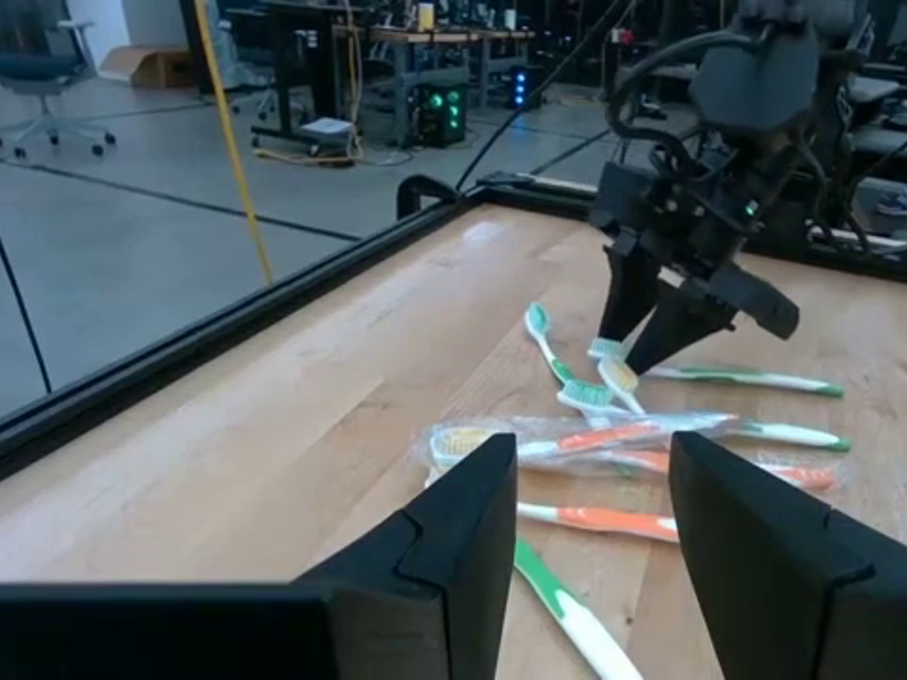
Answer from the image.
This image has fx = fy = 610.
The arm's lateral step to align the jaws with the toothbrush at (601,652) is 0.6 inches to the right.
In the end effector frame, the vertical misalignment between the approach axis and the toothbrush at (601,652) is 5.4 inches down.
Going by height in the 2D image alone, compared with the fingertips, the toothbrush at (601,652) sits lower.
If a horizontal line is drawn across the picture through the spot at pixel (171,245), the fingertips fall below it.
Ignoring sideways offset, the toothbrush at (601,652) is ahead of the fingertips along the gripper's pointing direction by 3.3 inches.
